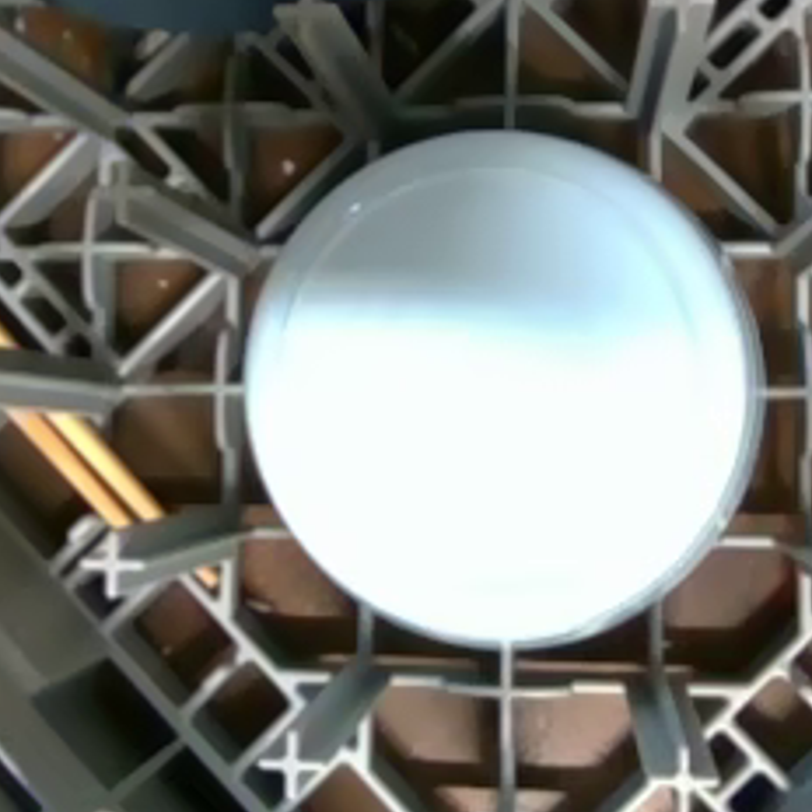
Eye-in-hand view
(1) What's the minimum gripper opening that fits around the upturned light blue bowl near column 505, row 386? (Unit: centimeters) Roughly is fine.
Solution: About 10 centimeters.
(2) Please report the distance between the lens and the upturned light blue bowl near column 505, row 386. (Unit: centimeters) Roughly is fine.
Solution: About 22 centimeters.
